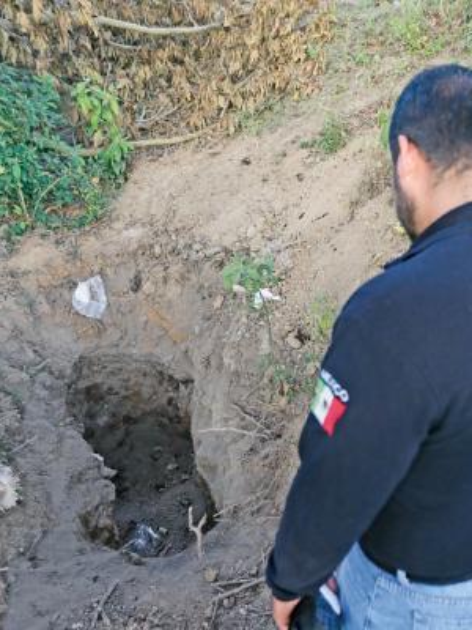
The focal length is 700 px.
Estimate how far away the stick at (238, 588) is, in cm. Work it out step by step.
Edge pixels: (213, 599), (262, 579)
Real size ≈ 22.2 cm
Apparent size = sqrt((262 - 213)^2 + (599 - 579)^2) = 53 px
Distance = focal length * real size / apparent size = 700 * 22.2 / 53 = 293.2 cm
